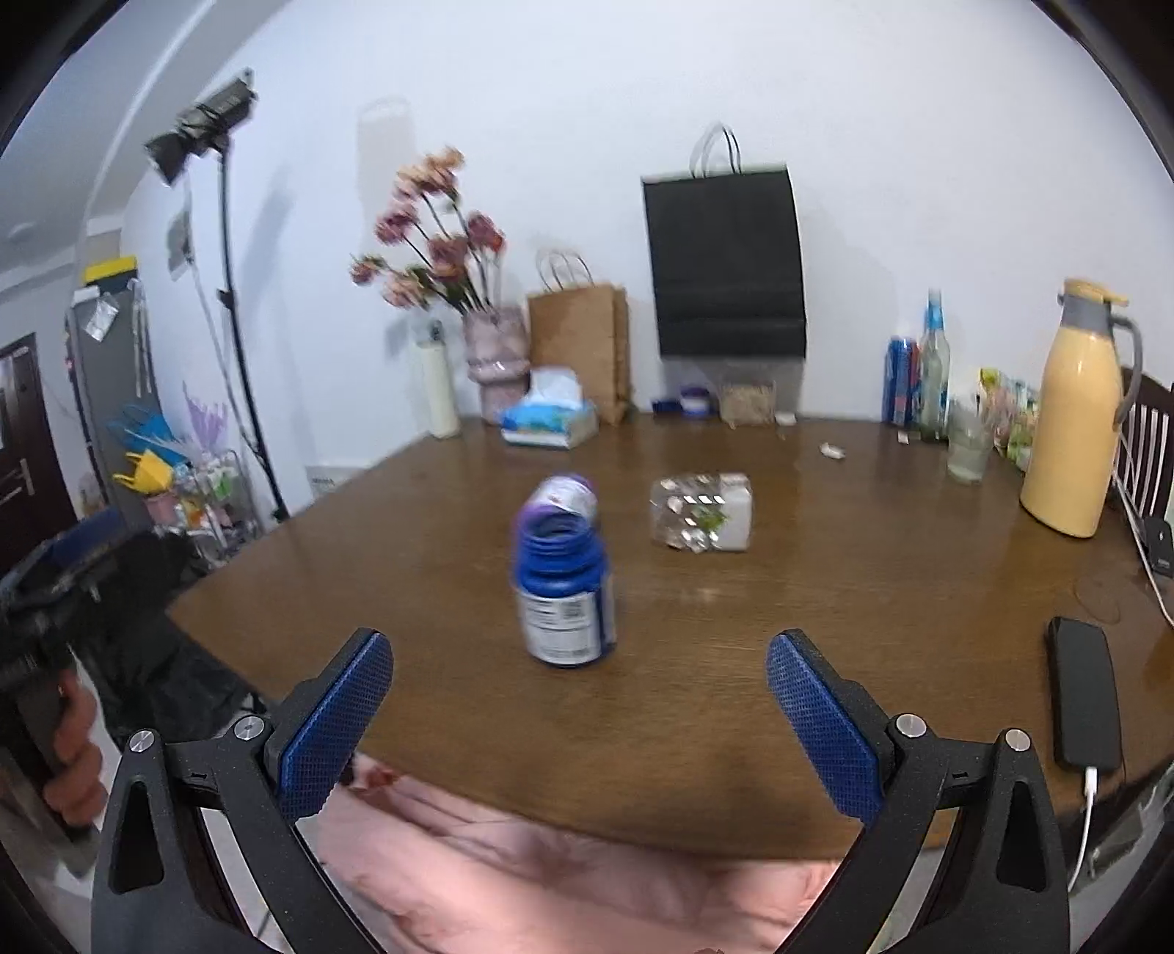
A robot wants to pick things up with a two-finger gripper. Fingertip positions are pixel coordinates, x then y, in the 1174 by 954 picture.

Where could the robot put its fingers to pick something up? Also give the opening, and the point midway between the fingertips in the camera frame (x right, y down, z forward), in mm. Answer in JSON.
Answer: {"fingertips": [[499, 564], [625, 574]], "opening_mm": 85, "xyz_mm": [-14, 45, 284]}

